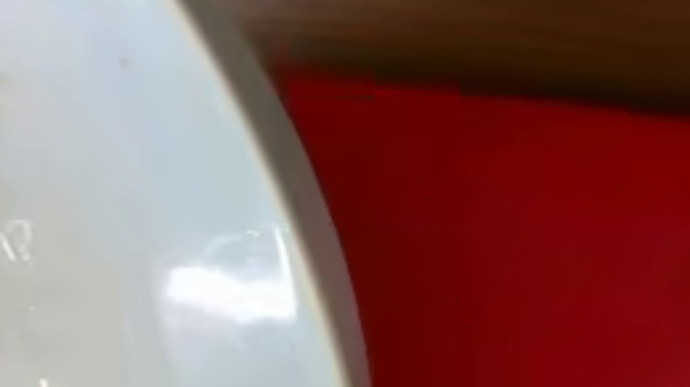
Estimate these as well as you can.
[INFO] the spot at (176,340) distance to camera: 103 mm
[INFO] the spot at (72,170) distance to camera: 102 mm
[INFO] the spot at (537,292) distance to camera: 151 mm
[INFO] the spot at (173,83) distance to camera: 91 mm
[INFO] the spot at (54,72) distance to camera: 98 mm
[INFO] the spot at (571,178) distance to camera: 146 mm
